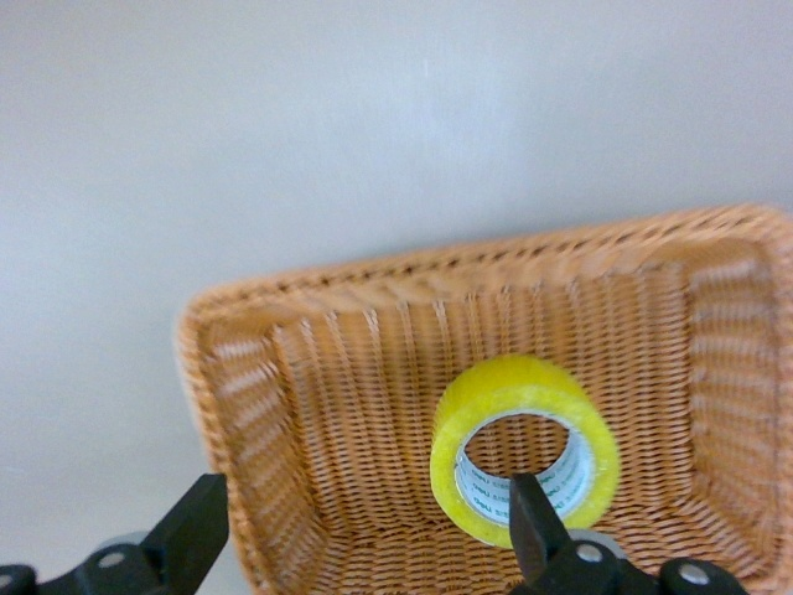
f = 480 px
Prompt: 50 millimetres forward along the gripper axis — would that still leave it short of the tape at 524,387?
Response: Yep

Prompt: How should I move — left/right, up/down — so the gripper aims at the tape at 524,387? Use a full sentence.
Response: Aligning the claw with the tape at 524,387 in the gripper frame takes 79 millimetres to the right and 6 millimetres up.

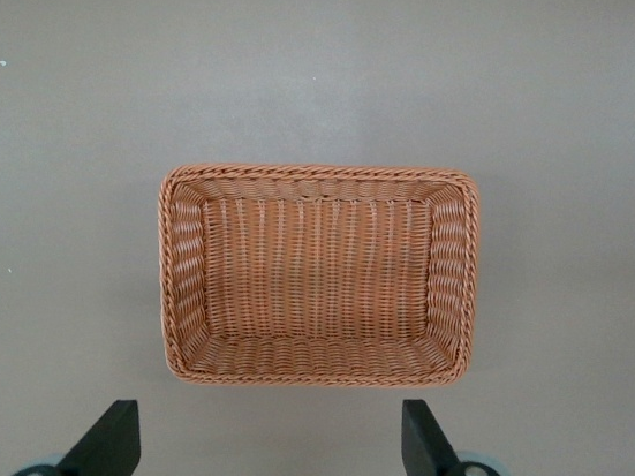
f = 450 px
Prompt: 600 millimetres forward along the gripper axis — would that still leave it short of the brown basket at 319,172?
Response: Nope

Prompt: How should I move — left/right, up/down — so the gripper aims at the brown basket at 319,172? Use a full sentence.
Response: Aligning the claw with the brown basket at 319,172 in the gripper frame takes 31 millimetres to the right and 107 millimetres up.

